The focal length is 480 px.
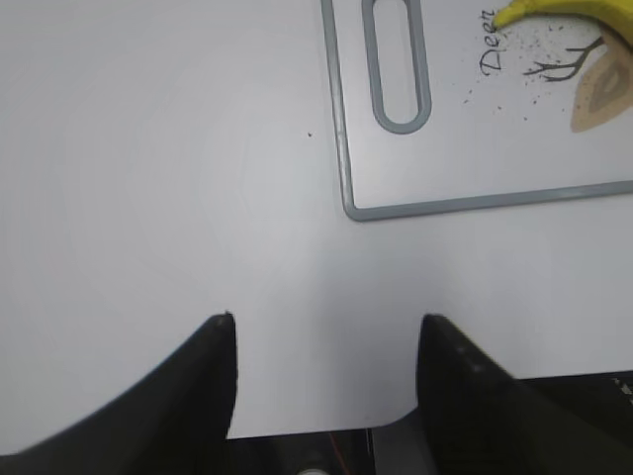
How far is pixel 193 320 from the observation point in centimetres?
34.5

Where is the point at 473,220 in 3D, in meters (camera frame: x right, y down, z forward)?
(0.107, -0.002, 0.340)

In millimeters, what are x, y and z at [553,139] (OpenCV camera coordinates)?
(160, -57, 334)

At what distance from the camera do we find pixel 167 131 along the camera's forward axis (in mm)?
350

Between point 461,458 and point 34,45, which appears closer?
point 461,458

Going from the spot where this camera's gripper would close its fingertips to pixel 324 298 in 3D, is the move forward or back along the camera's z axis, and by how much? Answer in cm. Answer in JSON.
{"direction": "forward", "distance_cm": 22.2}

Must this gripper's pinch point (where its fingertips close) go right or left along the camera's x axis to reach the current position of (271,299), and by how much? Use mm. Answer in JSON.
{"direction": "left", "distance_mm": 36}

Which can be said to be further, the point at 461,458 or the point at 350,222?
the point at 350,222

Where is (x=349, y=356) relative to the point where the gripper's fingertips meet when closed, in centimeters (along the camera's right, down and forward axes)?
(1.9, 6.1, 22.0)

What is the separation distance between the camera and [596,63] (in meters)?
0.334

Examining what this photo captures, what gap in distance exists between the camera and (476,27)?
0.339m

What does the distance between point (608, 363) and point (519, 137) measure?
6.52 inches

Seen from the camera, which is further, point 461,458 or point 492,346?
point 492,346

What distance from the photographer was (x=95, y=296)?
13.69 inches

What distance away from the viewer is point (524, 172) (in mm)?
335

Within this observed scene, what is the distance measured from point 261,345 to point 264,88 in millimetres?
183

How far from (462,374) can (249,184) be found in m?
0.274

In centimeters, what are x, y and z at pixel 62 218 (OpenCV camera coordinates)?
(-18.4, -0.3, 35.0)

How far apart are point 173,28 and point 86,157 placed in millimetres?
112

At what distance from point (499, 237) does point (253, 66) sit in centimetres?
21.2

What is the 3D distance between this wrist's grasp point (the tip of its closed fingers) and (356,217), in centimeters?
22.2

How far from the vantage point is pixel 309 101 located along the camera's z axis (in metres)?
0.347

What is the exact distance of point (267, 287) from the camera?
0.344m

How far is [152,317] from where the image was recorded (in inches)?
13.62

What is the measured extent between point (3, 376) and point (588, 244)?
0.421m
